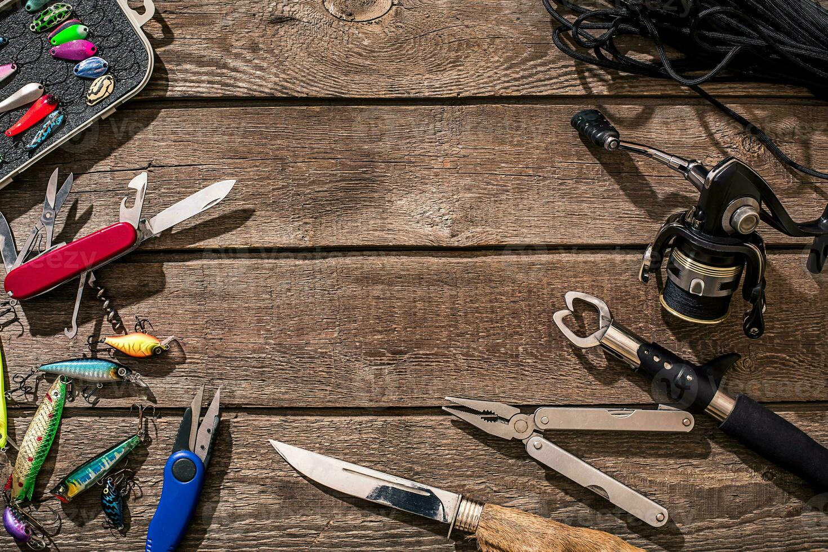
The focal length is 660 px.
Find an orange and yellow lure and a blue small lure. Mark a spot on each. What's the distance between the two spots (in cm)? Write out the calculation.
Orange and yellow lure: pixel (138, 344), depth ≈ 41.8 cm
Blue small lure: pixel (114, 502), depth ≈ 41.5 cm
Difference across the image ≈ 9.9 cm
Depth difference = 41.8 - 41.5 = 0.3 cm
Straight-line distance = sqrt(difference across the image^2 + depth difference^2) = sqrt(9.9^2 + 0.3^2) = 9.9 cm
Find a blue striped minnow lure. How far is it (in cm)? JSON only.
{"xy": [93, 370], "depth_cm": 41.9}
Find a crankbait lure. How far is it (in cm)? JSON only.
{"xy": [38, 442], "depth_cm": 42.2}
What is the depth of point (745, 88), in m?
0.448
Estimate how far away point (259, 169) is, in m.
0.442
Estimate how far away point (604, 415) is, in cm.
41.8
